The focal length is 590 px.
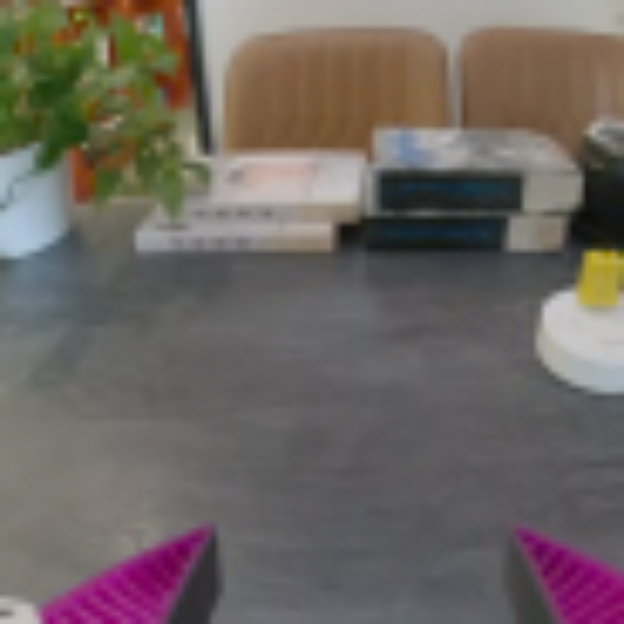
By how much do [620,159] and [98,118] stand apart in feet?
1.74

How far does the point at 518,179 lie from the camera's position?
530mm

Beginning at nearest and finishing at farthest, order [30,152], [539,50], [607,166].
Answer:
[607,166] → [30,152] → [539,50]

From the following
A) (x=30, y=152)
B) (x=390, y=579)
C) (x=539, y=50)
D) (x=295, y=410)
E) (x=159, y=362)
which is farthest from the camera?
(x=539, y=50)

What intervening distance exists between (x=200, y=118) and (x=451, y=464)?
1.52 metres

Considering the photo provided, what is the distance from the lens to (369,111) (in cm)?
103.0

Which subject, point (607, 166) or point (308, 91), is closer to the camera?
point (607, 166)

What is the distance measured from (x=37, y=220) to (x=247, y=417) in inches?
16.01

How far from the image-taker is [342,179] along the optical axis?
0.62m

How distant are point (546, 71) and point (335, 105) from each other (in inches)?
15.90

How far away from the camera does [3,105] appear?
0.52m

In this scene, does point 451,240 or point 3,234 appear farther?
point 3,234

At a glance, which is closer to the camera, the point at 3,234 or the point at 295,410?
the point at 295,410

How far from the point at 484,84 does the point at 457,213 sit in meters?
0.58

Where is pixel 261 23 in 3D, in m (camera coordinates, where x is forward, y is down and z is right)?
(1.497, -0.790, -0.150)

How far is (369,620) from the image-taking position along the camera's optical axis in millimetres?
273

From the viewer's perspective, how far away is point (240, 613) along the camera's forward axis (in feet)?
0.92

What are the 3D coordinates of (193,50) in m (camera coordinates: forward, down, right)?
(1.559, -0.741, -0.349)

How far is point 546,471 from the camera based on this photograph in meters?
0.34

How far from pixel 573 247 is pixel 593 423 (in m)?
0.26

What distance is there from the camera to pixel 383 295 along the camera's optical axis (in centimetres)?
52.1

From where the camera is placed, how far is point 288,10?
4.807 feet

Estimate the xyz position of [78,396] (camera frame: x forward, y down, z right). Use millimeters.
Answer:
(435, 66, -183)
